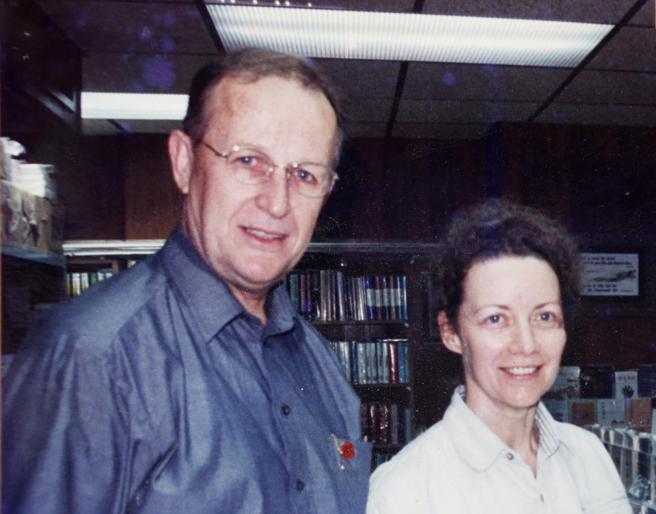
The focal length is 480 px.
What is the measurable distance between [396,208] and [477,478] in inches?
114

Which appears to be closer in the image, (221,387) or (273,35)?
(221,387)

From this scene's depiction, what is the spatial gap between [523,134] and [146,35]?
2799mm

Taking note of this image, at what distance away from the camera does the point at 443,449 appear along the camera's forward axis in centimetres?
109

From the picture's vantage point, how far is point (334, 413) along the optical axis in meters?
1.12

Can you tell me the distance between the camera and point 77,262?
2949 mm

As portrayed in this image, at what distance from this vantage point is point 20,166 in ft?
4.13

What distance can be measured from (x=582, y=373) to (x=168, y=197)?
3.24 meters

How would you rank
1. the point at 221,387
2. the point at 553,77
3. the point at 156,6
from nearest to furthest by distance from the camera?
1. the point at 221,387
2. the point at 156,6
3. the point at 553,77

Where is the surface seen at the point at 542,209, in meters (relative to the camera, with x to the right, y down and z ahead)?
(1.65, -0.37, 3.68)

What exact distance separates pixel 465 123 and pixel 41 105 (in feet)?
9.52

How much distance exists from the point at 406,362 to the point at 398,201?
129cm

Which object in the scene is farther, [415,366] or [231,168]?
[415,366]

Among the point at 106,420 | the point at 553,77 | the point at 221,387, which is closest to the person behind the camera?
the point at 106,420

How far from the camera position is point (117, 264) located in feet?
9.86

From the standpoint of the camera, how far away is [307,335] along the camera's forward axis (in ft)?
4.03

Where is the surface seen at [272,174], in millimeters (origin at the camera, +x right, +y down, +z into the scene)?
(-109, -163, 945)

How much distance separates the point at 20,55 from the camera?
6.01ft

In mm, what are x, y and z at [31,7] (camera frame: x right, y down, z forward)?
(-1310, -1099, 2102)

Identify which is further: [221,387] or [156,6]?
[156,6]

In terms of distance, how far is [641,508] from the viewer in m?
1.17

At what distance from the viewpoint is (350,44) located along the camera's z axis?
2621mm

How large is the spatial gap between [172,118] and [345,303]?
187 centimetres
